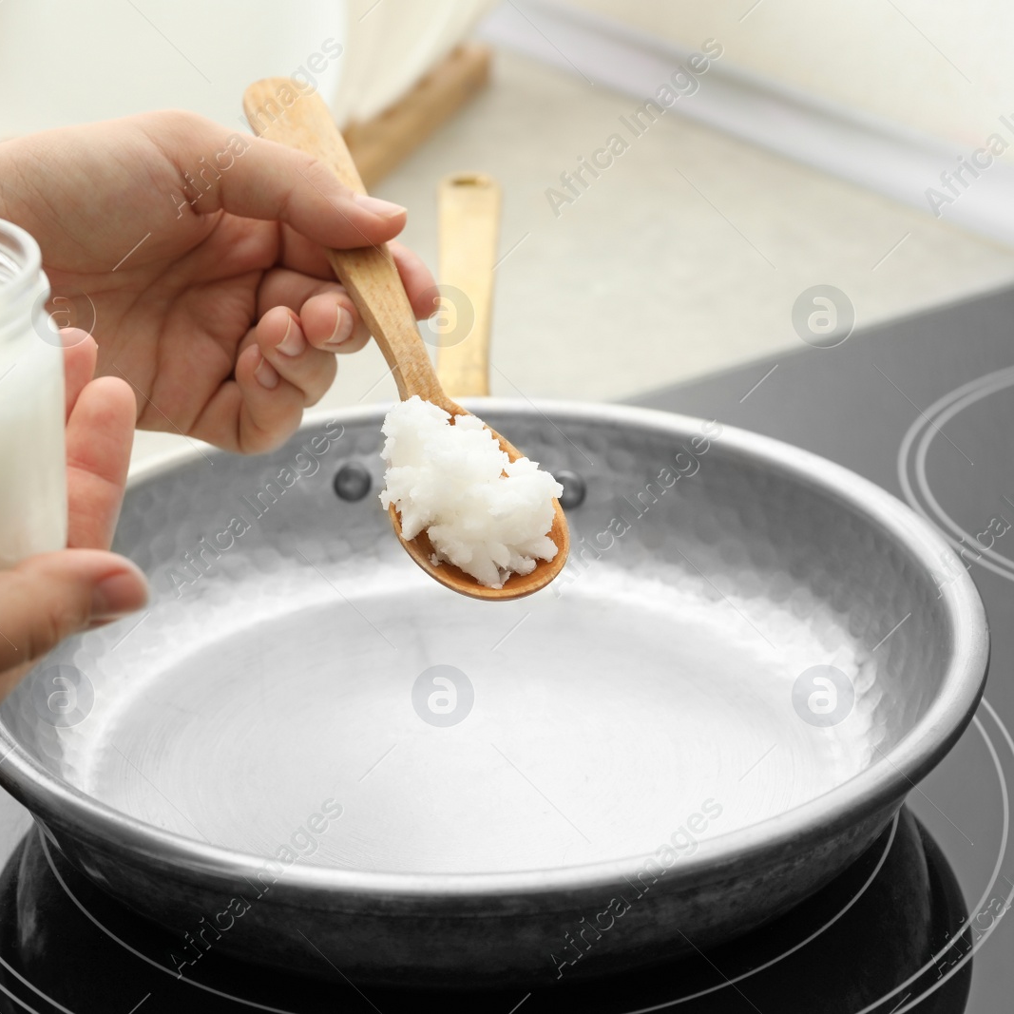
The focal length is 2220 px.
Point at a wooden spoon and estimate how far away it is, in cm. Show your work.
Location: (385, 315)
Edge pixels: (280, 78), (517, 598)
Size in the image = √((517 − 280)² + (598 − 78)²) = 571 px
Real size ≈ 15.4 cm
Depth = focal length × real size / size in the image = 2220 × 15.4 / 571 = 59.9 cm
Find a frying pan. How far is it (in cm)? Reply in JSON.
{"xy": [494, 717], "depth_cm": 56.0}
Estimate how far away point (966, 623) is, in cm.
50.9
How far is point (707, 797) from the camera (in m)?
0.528
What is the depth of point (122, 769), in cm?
55.6
